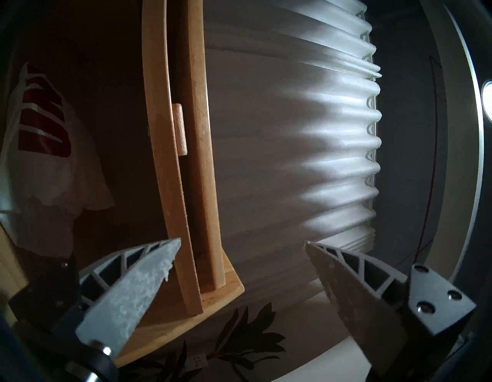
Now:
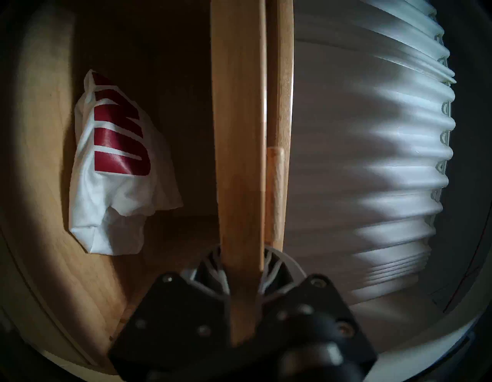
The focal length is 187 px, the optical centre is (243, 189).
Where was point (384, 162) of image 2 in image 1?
[316, 158]
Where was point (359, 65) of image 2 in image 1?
[285, 72]
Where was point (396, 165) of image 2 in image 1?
[328, 160]
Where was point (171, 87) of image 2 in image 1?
[98, 88]
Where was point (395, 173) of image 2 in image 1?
[328, 167]
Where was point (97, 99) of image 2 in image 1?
[27, 85]
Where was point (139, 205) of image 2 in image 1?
[59, 192]
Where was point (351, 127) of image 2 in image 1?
[283, 129]
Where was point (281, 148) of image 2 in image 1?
[199, 112]
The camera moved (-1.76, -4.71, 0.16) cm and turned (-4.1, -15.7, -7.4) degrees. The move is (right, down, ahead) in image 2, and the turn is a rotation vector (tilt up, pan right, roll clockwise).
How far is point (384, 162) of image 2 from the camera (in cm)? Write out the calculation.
Match in image 1: (316, 158)
Lens distortion: too large to triangulate
Depth ~ 111.5 cm
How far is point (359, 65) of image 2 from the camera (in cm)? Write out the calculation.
Match in image 1: (285, 72)
Lens distortion: too large to triangulate
Depth ~ 90.7 cm
